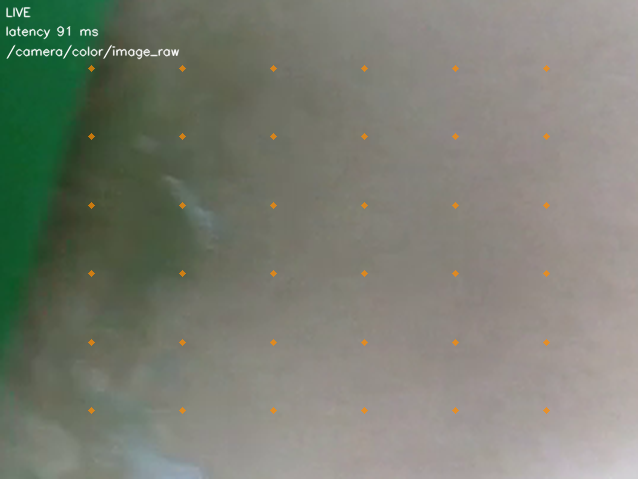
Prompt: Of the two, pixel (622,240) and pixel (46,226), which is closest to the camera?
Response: Pixel (622,240).

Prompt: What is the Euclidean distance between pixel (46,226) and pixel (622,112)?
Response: 3.4 inches.

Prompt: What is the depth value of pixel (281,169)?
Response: 5.2 inches.

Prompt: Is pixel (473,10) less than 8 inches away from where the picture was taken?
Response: Yep.

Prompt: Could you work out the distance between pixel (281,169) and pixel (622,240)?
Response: 1.9 inches.

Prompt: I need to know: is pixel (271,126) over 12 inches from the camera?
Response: Nope.

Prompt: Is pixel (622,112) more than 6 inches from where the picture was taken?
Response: Nope.

